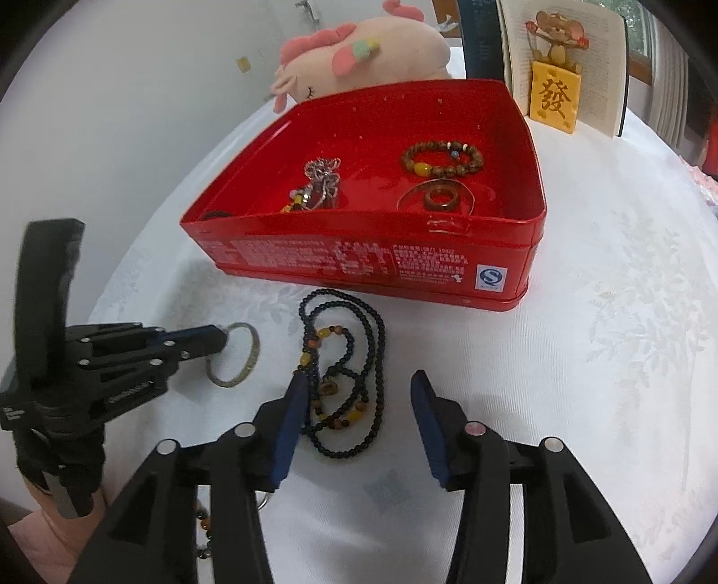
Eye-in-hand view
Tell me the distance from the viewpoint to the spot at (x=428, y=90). 21.8 cm
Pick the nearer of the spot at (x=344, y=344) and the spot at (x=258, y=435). the spot at (x=258, y=435)
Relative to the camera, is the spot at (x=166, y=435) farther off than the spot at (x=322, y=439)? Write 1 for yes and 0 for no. 1
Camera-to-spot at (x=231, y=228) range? 15.9 cm
